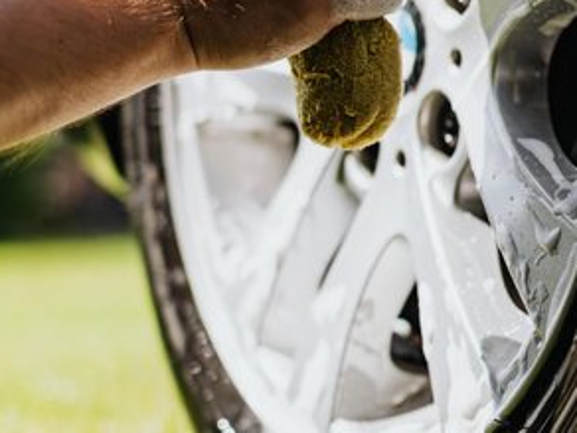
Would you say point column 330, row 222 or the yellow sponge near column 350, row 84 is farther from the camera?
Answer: point column 330, row 222
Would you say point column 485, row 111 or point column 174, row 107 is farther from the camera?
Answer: point column 174, row 107
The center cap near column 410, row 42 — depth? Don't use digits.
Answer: one hundred fifty centimetres
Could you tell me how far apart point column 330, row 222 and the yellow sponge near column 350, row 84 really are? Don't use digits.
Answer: thirty-four centimetres
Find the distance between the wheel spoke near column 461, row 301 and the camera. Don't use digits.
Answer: one hundred forty-six centimetres
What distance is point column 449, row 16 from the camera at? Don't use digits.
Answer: one hundred forty-seven centimetres
